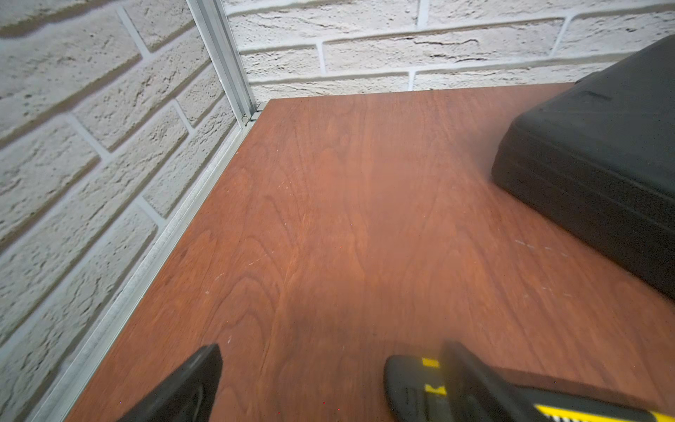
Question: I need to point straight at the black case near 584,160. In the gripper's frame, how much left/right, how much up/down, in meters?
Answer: Right by 0.170 m / up by 0.048 m

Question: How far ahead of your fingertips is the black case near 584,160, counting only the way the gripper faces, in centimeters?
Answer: 9.6 cm

